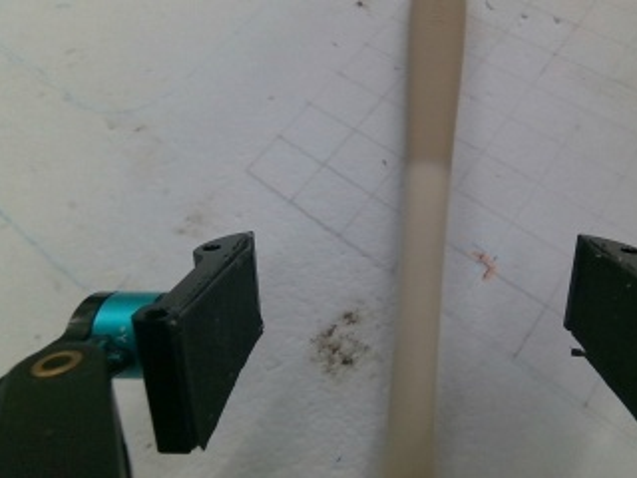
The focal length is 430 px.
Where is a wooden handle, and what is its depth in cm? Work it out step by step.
Pixel: (421, 287)
Opposite edges: (403, 237), (445, 240)
Apparent size = sqrt((445 - 403)^2 + (240 - 237)^2) = 42 px
Actual size: about 1.5 cm
Distance from the camera = focal length * actual size / apparent size = 430 * 1.5 / 42 = 15.4 cm
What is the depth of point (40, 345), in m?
0.149
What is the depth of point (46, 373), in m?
0.060
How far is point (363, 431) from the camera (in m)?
0.131
